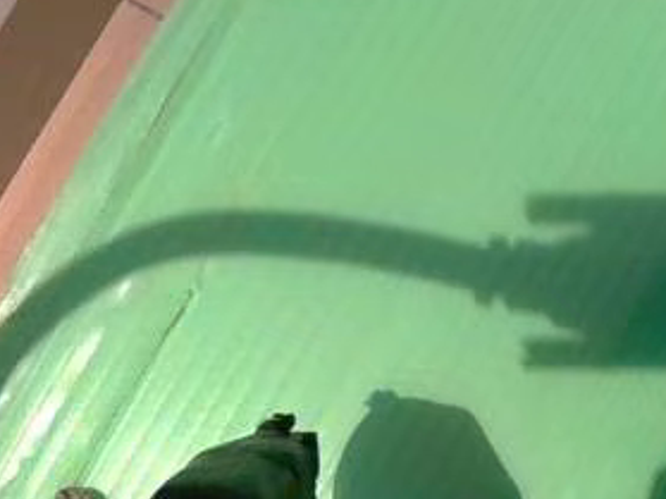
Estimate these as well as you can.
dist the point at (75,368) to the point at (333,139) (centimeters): 4.6
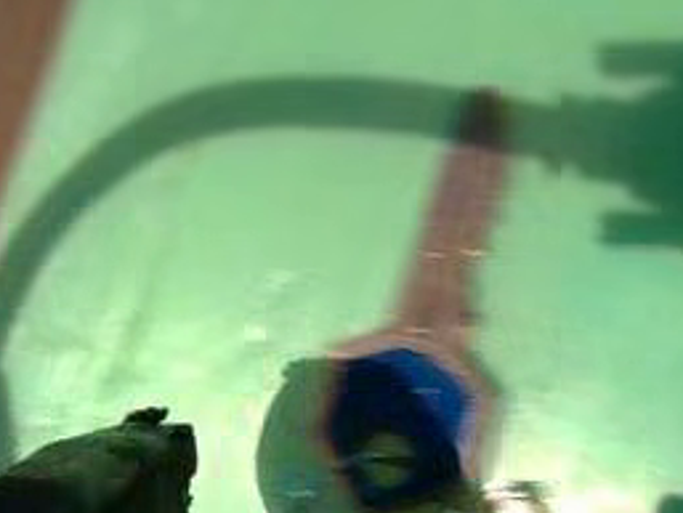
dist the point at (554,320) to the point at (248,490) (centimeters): 4.1
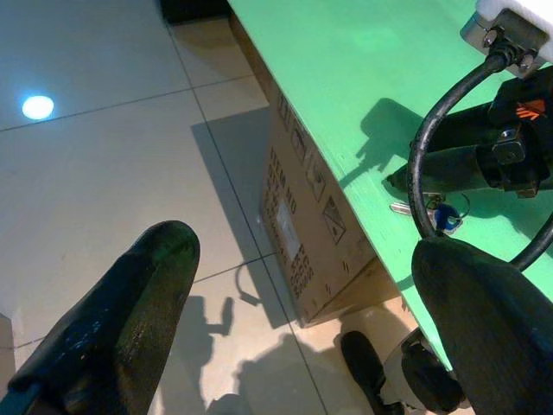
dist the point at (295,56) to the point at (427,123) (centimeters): 19.0
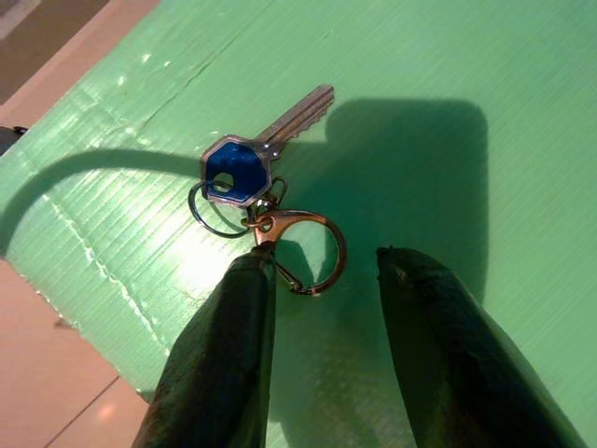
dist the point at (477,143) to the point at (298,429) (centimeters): 10.0
